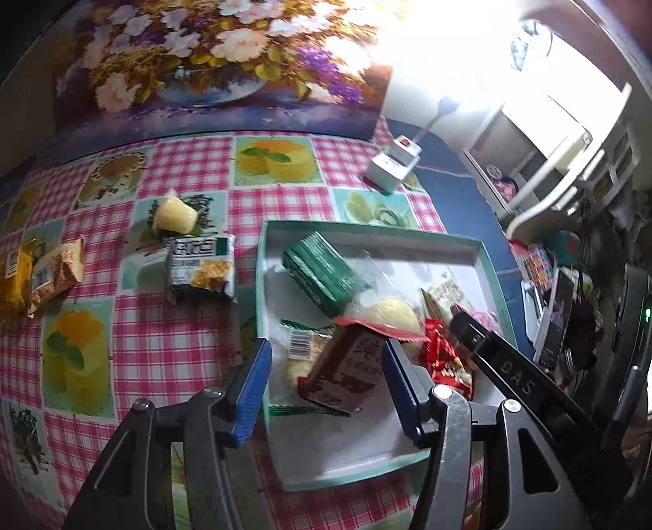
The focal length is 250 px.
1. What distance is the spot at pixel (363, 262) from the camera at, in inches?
10.3 in
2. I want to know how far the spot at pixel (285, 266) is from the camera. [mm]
225 mm
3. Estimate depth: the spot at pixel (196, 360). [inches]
7.1 in
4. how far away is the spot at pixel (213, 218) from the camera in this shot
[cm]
24.4 cm
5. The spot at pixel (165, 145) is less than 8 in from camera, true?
No
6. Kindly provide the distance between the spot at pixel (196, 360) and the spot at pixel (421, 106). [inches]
24.6 in
